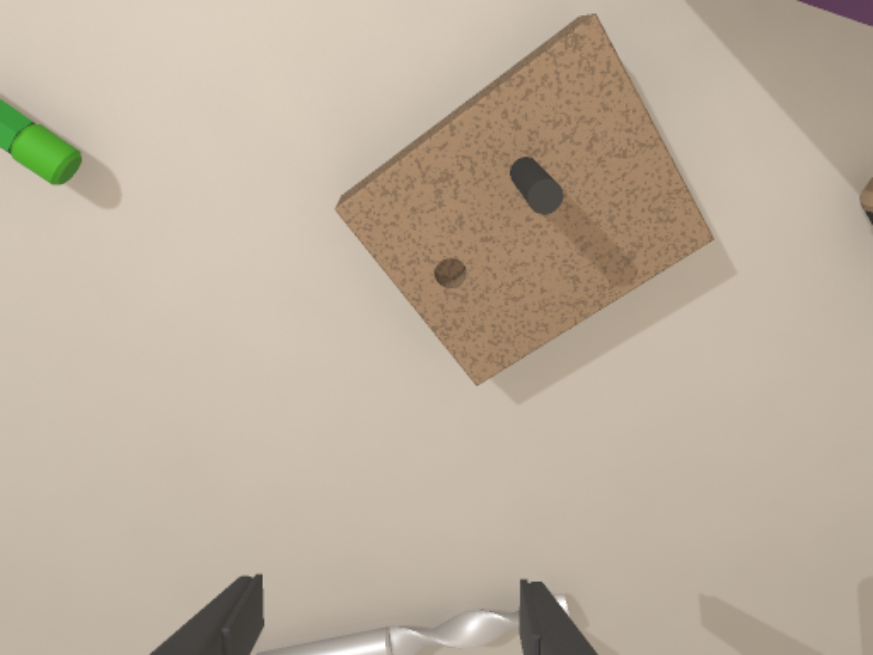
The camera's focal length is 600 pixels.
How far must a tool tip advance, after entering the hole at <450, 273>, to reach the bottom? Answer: 0.7 cm
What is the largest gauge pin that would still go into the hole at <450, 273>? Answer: 0.8 cm
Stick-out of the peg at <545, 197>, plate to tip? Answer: 2.3 cm
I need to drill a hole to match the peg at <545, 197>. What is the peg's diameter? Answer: 0.7 cm
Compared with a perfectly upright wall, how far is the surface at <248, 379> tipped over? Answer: 90°
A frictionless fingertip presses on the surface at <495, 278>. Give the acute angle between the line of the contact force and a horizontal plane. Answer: 90°
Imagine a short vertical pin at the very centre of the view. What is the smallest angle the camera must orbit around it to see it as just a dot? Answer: 25°
